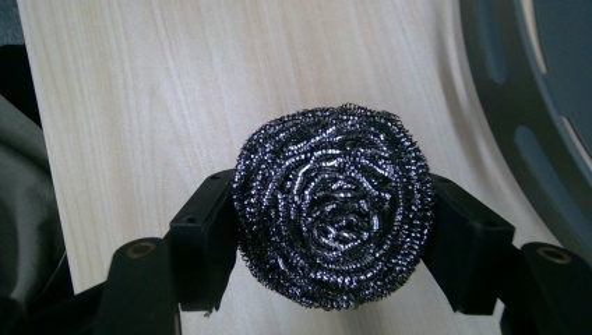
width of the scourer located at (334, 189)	4.4 cm
